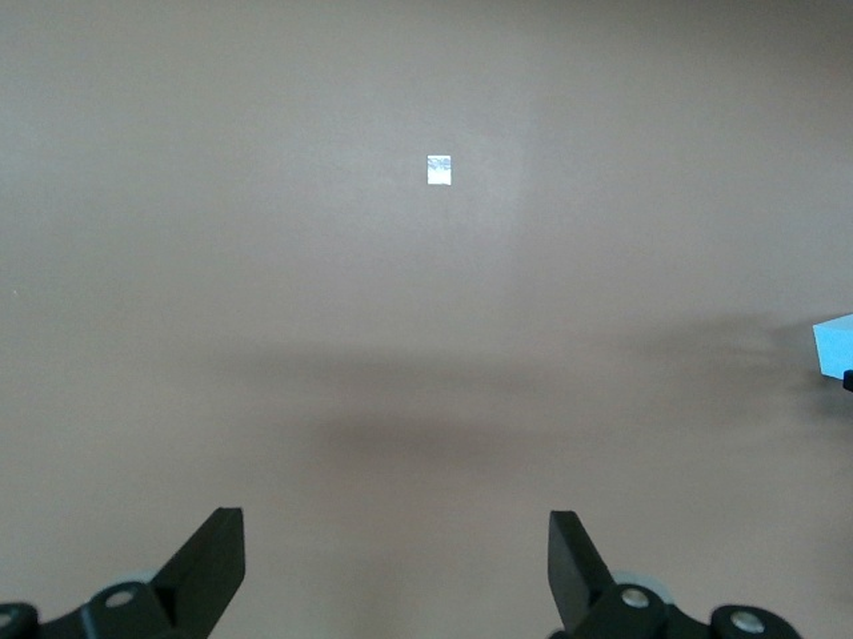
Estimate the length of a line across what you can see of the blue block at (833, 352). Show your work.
Physical span ≈ 6.4 cm
Edge pixels: (833, 320), (833, 376)
Apparent span = 376 - 320 = 56 px
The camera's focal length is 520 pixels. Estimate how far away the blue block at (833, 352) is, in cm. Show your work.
Distance = focal length × physical span / apparent span = 520 × 6.4 / 56 = 59.4 cm
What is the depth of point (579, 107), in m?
0.537
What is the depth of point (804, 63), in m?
0.536
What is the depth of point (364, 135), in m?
0.538
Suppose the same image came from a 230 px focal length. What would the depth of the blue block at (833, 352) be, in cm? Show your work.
Distance = focal length × physical span / apparent span = 230 × 6.4 / 56 = 26.3 cm
